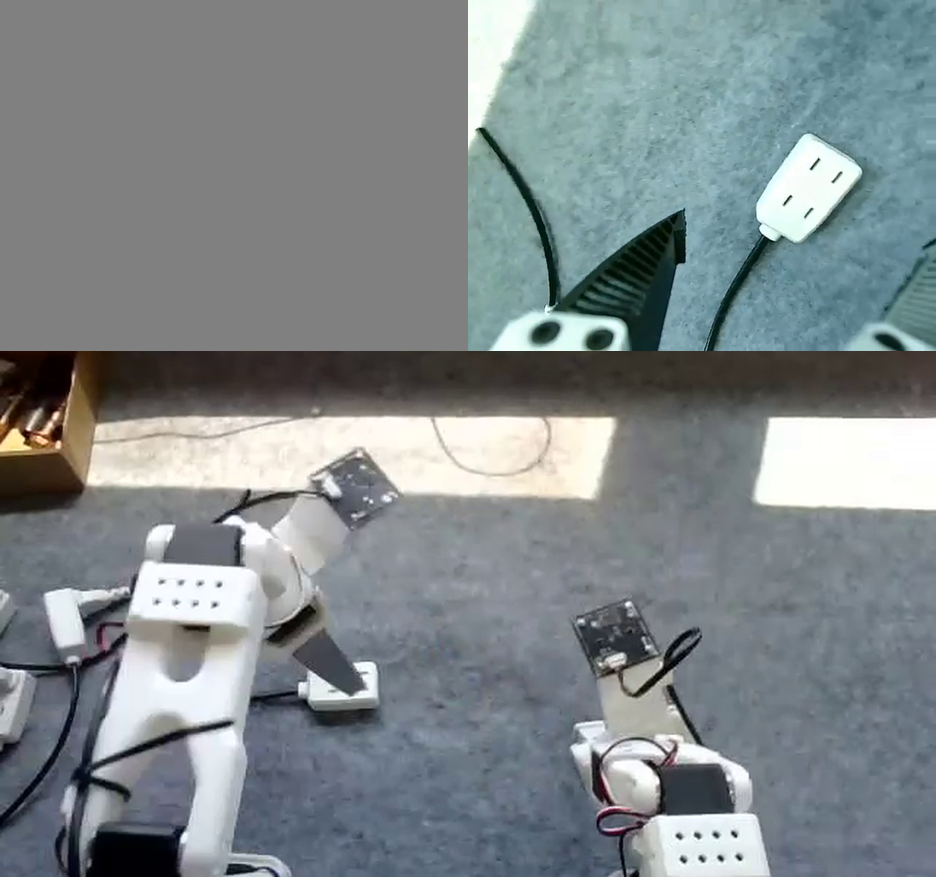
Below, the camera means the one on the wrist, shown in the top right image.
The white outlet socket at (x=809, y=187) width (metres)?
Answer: 0.032 metres
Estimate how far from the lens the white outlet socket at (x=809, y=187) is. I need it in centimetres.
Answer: 15.4 centimetres
